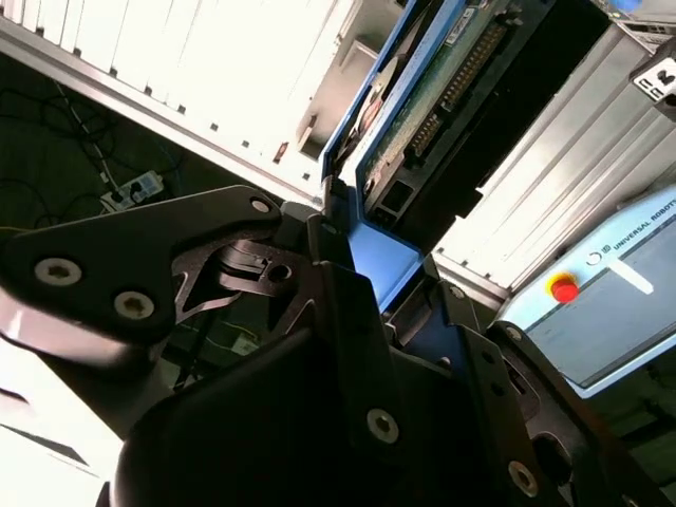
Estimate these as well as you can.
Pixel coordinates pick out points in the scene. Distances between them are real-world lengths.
Going straight from pixel (424, 479) to pixel (222, 116) covers 46.4 centimeters.
A string stretched from pixel (299, 313) to pixel (242, 383) would measure 3.0 centimeters.
The depth of pixel (281, 352) is 7.8 centimeters.
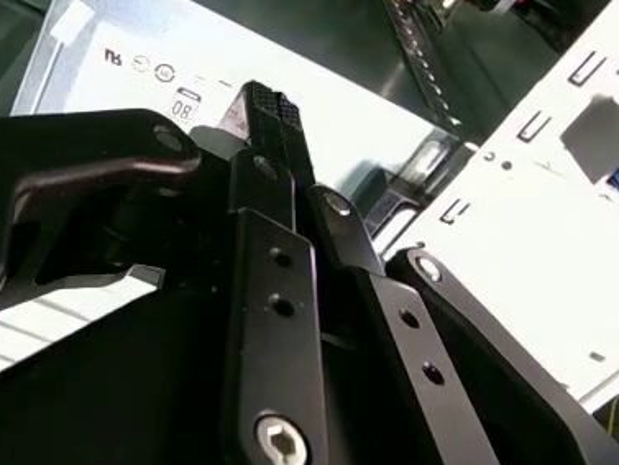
Going straight from pixel (243, 327) to pixel (319, 166) covers 15.5 centimeters.
A string stretched from pixel (192, 25) to pixel (445, 408) would measure 14.8 centimeters.
The depth of pixel (289, 275) is 9.2 centimeters.
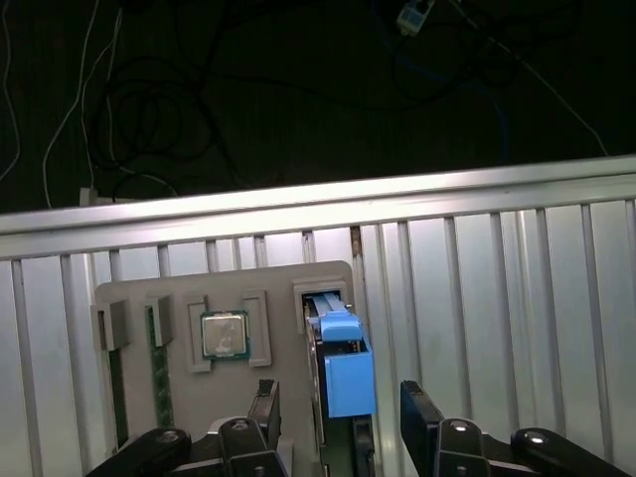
Going straight from pixel (367, 254) to pixel (482, 88) covers 105.1 centimeters.
A string stretched from pixel (18, 186) to pixel (515, 172) would measure 133.1 centimeters.
The depth of pixel (515, 172) is 32.7 centimeters.
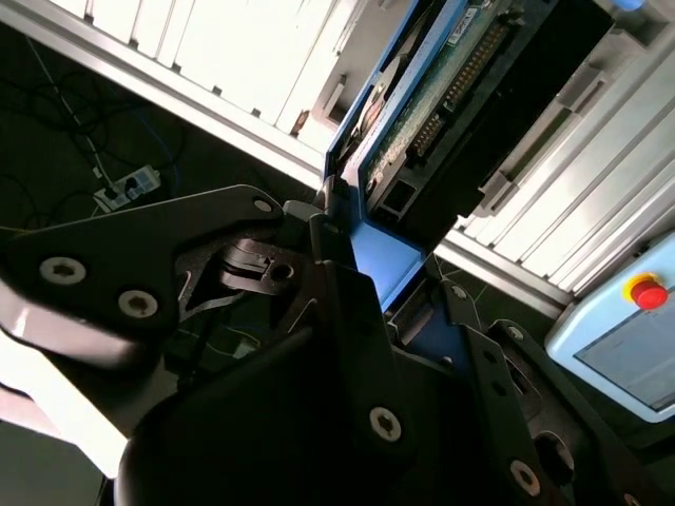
Going straight from pixel (571, 369) to pixel (631, 385) covers 8.1 centimeters.
A string stretched from pixel (174, 36) to pixel (392, 382) would measure 37.9 centimeters.
The depth of pixel (571, 369) is 48.7 centimeters.
